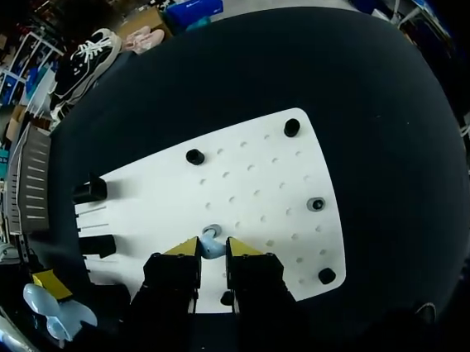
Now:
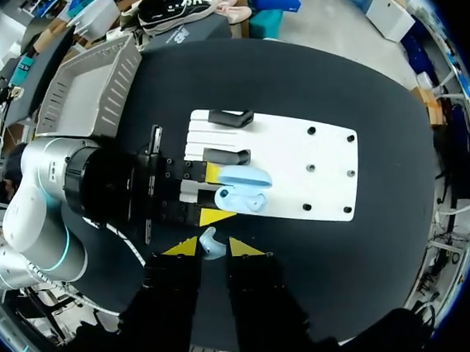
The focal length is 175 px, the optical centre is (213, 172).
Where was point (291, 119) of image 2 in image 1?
[163, 152]
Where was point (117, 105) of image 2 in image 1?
[39, 198]
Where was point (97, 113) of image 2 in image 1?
[20, 216]
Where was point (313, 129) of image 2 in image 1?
[193, 152]
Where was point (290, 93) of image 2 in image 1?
[162, 109]
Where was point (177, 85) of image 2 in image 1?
[67, 162]
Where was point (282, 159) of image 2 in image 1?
[163, 229]
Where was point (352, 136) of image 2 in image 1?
[294, 121]
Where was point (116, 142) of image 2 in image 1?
[51, 234]
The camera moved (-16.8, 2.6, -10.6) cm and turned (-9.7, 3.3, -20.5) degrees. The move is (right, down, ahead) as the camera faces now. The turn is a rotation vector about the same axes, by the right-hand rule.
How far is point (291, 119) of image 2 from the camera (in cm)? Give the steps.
Match in image 1: (163, 152)
Lens distortion: too large to triangulate
Depth ≈ 25.3 cm
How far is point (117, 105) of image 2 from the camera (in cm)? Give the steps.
Match in image 1: (39, 198)
Lens distortion: too large to triangulate
Depth ≈ 30.4 cm
